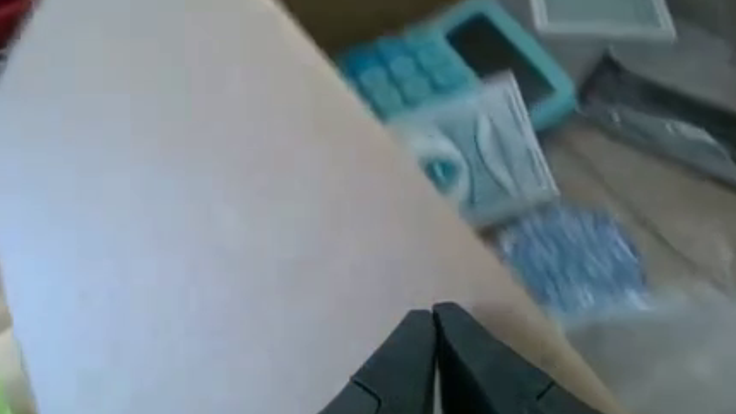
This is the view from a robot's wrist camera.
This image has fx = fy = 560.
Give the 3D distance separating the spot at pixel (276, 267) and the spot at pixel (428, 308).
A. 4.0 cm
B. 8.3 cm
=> A
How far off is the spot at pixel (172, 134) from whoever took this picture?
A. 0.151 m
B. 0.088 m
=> A
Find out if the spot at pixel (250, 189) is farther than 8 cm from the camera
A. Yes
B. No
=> A
